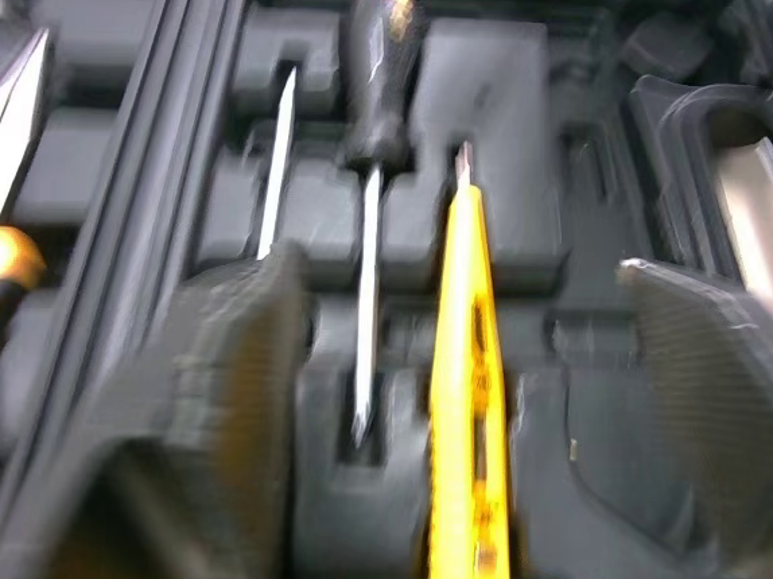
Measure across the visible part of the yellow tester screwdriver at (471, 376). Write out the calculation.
Physical span ≈ 1.5 cm
Edges: (431, 378), (503, 376)
Apparent span = √((503 - 431)² + (378 - 376)²) = 72 px
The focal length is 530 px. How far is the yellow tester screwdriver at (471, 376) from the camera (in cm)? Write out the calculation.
Depth = focal length × physical span / apparent span = 530 × 1.5 / 72 = 11.0 cm
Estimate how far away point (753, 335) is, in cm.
6.7
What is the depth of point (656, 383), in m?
0.09
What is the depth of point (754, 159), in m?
0.17
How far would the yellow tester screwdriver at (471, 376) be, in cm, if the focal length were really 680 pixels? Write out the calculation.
Depth = focal length × physical span / apparent span = 680 × 1.5 / 72 = 14.2 cm
